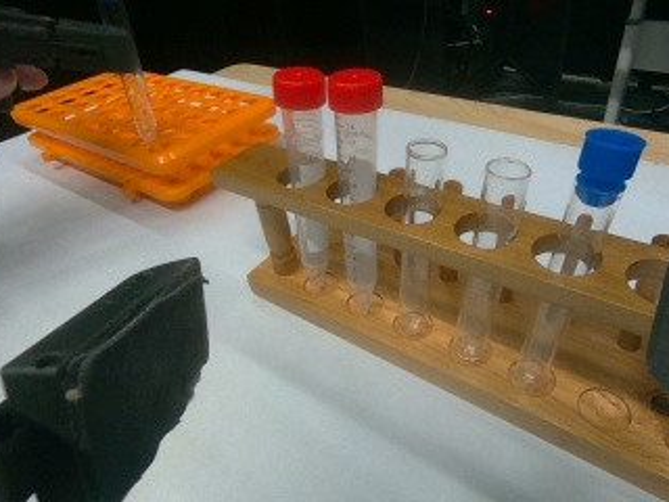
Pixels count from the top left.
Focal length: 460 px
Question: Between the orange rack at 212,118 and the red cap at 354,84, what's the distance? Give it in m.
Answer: 0.25

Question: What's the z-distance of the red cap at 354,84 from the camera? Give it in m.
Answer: 0.16

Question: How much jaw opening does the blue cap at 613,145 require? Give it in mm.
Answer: 15

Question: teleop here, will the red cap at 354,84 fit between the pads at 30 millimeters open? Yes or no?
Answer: Yes

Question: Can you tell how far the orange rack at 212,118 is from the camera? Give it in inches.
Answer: 15

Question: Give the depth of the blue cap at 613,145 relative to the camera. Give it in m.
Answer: 0.13

